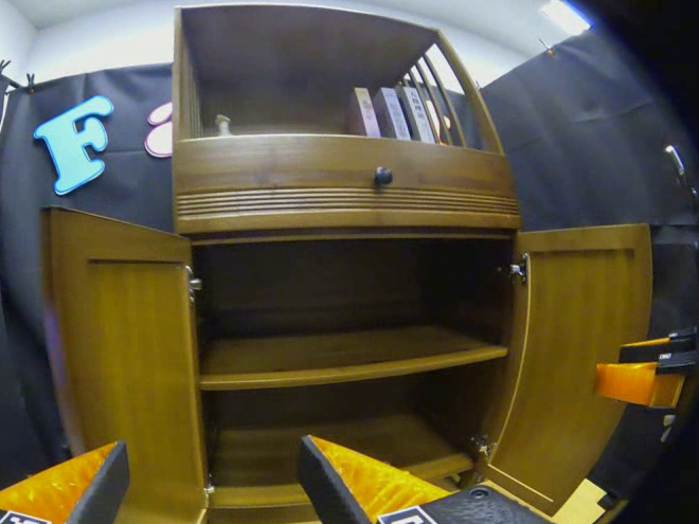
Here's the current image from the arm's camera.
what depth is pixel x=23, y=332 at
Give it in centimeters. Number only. 56.5
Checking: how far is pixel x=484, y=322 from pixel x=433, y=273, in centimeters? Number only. 22.9
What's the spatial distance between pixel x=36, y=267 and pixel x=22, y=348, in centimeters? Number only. 27.5
